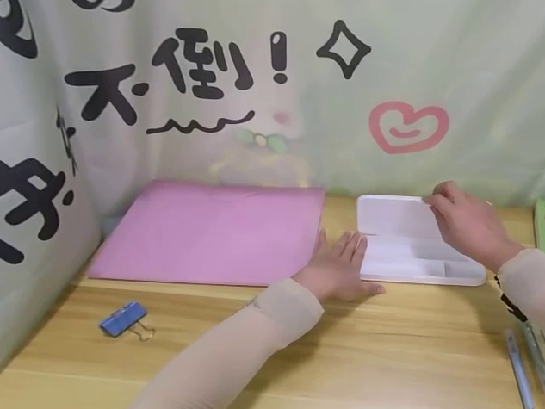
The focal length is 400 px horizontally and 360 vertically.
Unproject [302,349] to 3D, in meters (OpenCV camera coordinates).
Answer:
(0.037, 0.206, 0.512)

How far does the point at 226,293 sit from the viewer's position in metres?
0.614

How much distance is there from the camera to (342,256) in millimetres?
582

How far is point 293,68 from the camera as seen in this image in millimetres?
592

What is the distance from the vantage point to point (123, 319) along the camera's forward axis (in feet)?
1.918

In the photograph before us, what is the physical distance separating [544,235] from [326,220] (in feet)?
1.195

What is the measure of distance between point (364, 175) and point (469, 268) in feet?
0.848

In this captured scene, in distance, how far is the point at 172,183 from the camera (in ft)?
2.773

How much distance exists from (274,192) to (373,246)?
238mm

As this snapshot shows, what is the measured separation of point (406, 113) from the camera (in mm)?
585

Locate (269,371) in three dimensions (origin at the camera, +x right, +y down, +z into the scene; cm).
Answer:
(-0.5, 22.9, 49.6)

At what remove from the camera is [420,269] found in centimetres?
58.0

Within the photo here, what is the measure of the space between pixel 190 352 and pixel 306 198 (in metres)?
0.406

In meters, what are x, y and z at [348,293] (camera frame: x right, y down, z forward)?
(0.095, 0.127, 0.504)

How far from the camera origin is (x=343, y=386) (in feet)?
1.519

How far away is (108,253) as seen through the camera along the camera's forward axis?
70.7cm

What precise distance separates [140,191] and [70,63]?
27.7cm

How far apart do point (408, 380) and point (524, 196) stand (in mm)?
416
